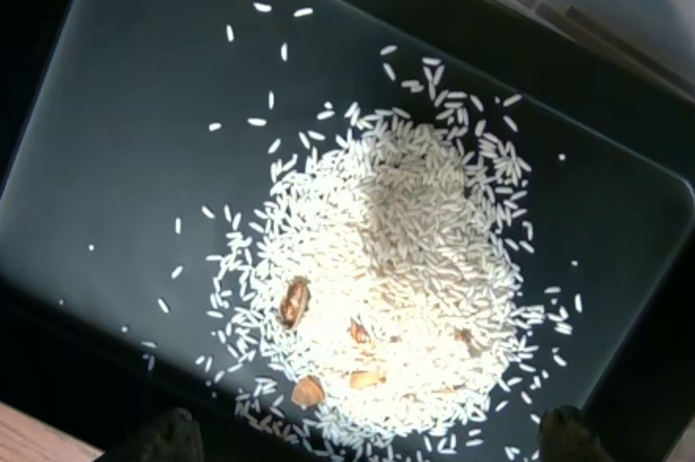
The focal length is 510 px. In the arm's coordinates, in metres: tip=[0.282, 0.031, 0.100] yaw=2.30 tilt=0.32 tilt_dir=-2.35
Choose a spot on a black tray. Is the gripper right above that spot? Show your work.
Black tray: at (7, 354)
Spot straight below the gripper: (368, 305)
Error right in the picture ≈ -0.137 m
Error up in the picture ≈ -0.018 m
Picture right, in the arm's axes = (cos(yaw), sin(yaw)) = (cos(2.30), sin(2.30)) = (-0.666, 0.746)
Picture up, in the arm's axes = (-sin(yaw), cos(yaw)) = (-0.746, -0.666)
Move = error right × picture right + error up × picture up = -0.137 × (-0.666, 0.746) + (-0.018) × (-0.746, -0.666) = (0.105, -0.090) m
New position = tip + move = (0.282, 0.031) + (0.105, -0.090) = (0.387, -0.059) m
Distance to move = √(0.105² + (-0.090)²) = 0.138 m
Lined up (within 0.02 m)? 0.138 ≥ 0.02, so no
